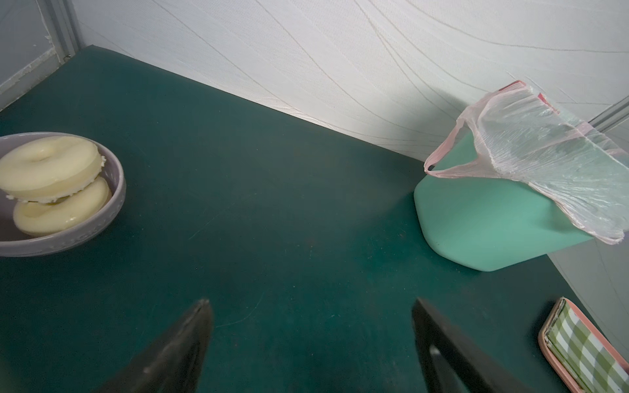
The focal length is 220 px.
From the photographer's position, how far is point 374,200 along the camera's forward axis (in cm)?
44.8

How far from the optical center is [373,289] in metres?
0.328

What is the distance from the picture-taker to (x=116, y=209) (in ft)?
0.698

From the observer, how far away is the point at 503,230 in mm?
324

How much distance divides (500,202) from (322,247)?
25.5 cm

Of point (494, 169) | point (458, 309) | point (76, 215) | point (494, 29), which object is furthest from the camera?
point (494, 29)

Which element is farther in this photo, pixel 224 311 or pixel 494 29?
pixel 494 29

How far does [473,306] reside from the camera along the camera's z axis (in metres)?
0.385

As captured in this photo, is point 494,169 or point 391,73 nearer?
point 494,169

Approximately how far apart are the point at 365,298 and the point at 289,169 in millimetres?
233

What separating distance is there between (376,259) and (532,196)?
0.706 ft

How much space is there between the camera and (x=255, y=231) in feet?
1.014

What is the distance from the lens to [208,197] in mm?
310

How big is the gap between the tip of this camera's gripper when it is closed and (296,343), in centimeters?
19.2

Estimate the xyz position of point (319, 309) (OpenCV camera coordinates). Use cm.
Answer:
(1.2, 14.3, 28.1)

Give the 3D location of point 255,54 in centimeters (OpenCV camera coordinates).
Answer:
(-10.3, -23.6, 41.1)

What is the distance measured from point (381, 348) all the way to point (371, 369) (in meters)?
0.028

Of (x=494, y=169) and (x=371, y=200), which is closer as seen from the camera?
(x=494, y=169)

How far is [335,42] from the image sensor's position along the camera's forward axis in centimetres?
40.2

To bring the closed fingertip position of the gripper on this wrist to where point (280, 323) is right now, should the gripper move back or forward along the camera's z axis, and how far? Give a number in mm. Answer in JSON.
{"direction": "forward", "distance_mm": 159}

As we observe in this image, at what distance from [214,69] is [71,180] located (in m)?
0.321

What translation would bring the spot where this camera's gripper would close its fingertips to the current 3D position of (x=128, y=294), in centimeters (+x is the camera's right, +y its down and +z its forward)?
(-18.1, 4.7, 12.3)

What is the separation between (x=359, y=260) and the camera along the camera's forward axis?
0.349 metres

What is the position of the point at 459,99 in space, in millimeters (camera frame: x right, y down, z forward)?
(354, -201, 523)

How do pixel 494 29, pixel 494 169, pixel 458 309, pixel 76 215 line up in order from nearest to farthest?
pixel 76 215 → pixel 494 169 → pixel 458 309 → pixel 494 29

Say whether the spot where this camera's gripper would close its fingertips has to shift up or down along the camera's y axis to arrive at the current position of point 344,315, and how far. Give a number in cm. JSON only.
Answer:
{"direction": "down", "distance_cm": 10.4}

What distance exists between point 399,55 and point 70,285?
571 millimetres
